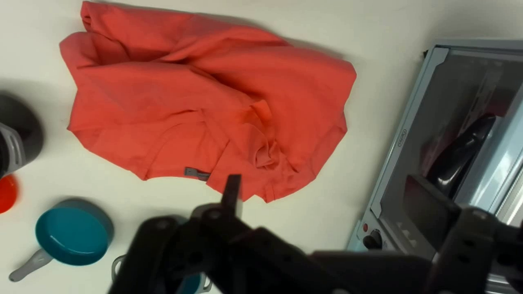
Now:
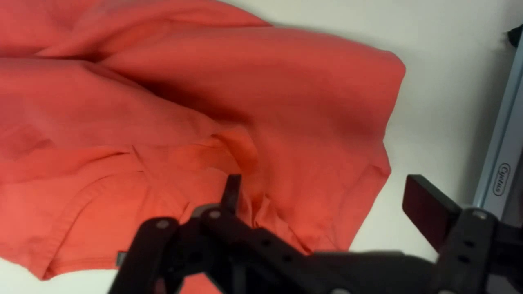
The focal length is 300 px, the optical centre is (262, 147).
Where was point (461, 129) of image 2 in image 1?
[391, 107]
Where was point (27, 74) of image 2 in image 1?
[162, 72]
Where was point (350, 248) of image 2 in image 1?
[320, 172]
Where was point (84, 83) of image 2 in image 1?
[189, 77]
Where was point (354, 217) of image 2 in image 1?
[323, 154]
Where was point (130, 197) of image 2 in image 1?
[194, 136]
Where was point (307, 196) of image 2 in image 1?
[297, 141]
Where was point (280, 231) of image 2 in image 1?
[281, 160]
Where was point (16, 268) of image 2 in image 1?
[125, 173]
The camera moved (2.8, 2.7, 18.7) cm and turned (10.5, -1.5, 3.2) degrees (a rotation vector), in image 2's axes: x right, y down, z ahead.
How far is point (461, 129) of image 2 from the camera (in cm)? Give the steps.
Same point in image 1: (391, 107)
Lens distortion: small
Corrected for the turn = (391, 107) rotated by (-10.5, 1.5, -3.2) degrees = (398, 155)
Disparity in x = 398 - 461 = -63 px
Pixels from centre = 398 - 262 = 136 px
Depth = (focal length * move right - pixels from centre * move ahead) / disparity = (300 * 2.8 - 136 * 18.7) / (-63) = (840 - 2543.2) / (-63) = -1703.2 / (-63) = 27.0 cm
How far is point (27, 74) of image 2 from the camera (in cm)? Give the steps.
Same point in image 1: (162, 72)
Lens distortion: small
Corrected for the turn = (162, 72) rotated by (-10.5, 1.5, -3.2) degrees = (171, 134)
Disparity in x = 171 - 27 = 144 px
Pixels from centre = 171 - 262 = -91 px
Depth = (focal length * move right - pixels from centre * move ahead) / disparity = (300 * 2.8 - (-91) * 18.7) / 144 = (840 - (-1701.7)) / 144 = 2541.7 / 144 = 17.7 cm
